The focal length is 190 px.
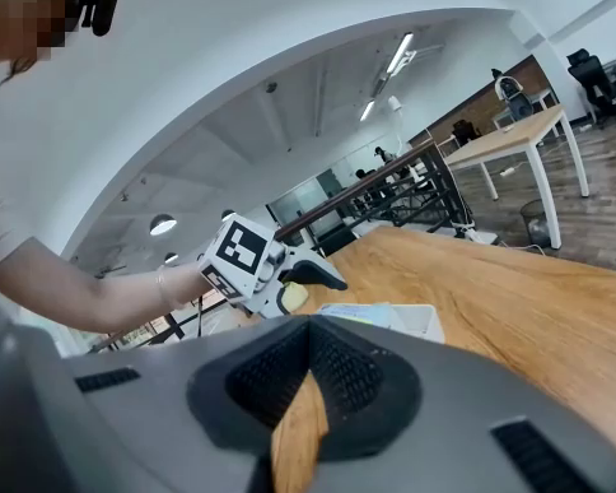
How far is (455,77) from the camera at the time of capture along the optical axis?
277.8cm

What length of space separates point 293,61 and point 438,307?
179.4 cm

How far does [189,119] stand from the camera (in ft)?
3.746

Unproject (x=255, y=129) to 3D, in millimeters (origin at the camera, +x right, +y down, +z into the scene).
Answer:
(-1325, -2874, 4118)

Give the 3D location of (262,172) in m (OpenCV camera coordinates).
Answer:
(-1.586, -2.550, 6.250)

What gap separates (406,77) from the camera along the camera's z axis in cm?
392.7

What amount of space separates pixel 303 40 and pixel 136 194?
15.721ft

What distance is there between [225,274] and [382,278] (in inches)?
15.55

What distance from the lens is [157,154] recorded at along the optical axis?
127.5 cm

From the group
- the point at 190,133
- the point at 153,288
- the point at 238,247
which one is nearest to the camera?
the point at 238,247

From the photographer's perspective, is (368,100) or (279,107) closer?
(279,107)

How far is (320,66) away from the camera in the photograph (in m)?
2.844

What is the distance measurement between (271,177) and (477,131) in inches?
244.58

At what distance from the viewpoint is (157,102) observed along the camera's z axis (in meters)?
1.027

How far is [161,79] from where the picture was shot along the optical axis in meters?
0.983

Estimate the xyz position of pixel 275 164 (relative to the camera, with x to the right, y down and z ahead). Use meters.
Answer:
(-1.135, -2.810, 6.207)

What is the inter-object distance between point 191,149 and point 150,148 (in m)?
3.021

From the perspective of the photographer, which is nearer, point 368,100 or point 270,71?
point 270,71

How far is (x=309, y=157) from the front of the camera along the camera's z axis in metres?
6.159

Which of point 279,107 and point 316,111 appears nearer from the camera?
point 279,107

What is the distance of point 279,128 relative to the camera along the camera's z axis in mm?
4624

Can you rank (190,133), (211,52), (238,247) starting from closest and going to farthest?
(238,247)
(211,52)
(190,133)

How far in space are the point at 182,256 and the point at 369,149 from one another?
800.9cm
